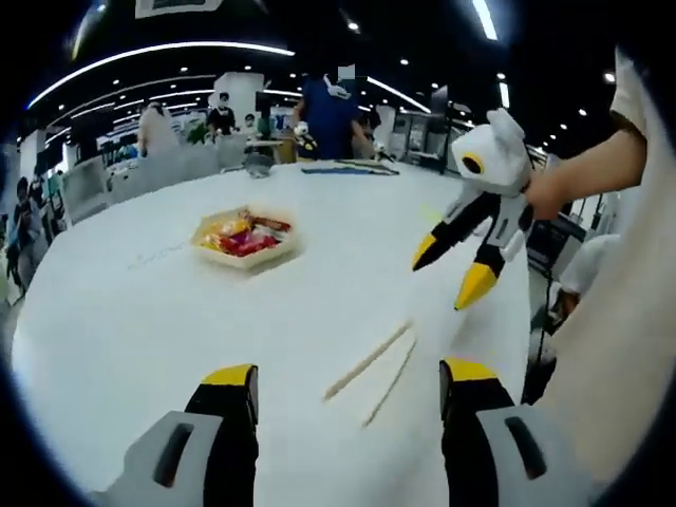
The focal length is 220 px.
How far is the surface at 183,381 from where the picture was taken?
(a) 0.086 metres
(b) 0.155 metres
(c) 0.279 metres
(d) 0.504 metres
(b)
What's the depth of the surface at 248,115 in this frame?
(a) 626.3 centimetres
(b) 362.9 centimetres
(b)
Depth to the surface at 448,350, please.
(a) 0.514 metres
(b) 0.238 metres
(b)
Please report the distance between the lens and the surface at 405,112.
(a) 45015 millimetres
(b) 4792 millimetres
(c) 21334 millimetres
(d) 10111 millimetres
(b)
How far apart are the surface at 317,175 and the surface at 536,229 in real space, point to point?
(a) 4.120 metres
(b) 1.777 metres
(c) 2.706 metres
(c)
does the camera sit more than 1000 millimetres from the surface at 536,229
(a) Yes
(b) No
(a)
